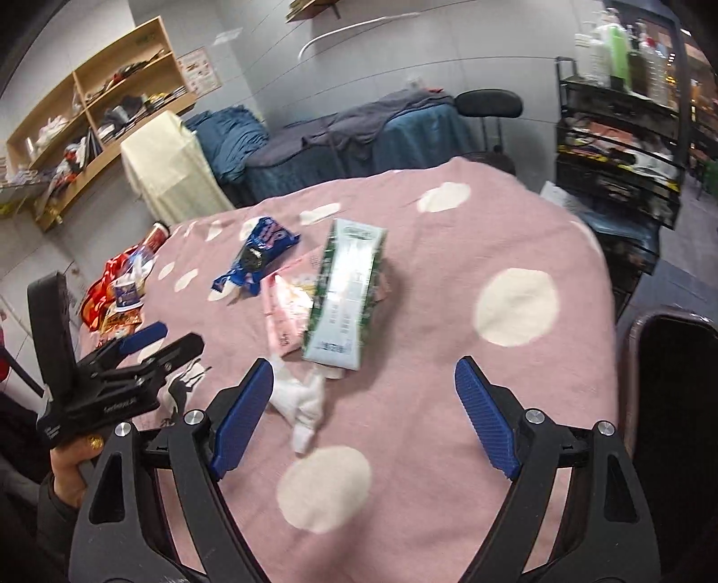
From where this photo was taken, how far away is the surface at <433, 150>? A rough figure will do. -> It's about 95 cm away.
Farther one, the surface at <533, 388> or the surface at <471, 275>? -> That would be the surface at <471, 275>.
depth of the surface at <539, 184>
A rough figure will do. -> It's 106 cm away.
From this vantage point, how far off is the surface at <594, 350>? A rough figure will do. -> Estimated at 14 cm.
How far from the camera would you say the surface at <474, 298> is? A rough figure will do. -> I'd estimate 21 cm.
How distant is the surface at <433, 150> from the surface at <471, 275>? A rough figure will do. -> About 92 cm, straight-line.
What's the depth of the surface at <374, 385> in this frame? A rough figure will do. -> Looks like 21 cm.
